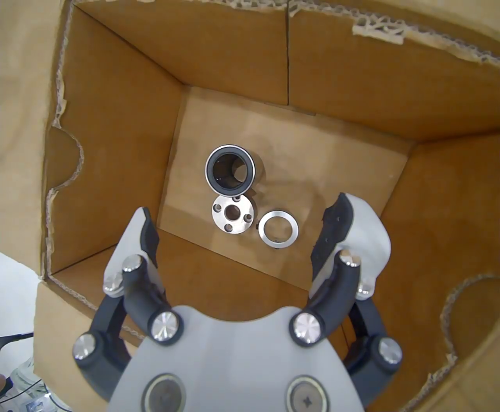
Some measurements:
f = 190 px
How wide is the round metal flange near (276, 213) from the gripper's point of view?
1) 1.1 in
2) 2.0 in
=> 2) 2.0 in
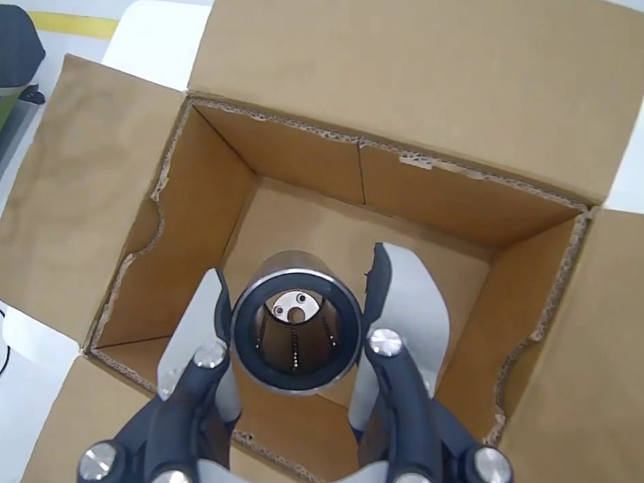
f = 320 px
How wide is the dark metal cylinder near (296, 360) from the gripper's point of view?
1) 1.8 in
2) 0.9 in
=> 1) 1.8 in
